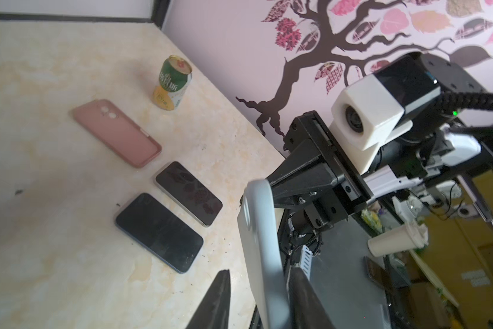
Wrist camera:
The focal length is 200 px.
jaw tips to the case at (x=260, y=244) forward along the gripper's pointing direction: 0.7cm.
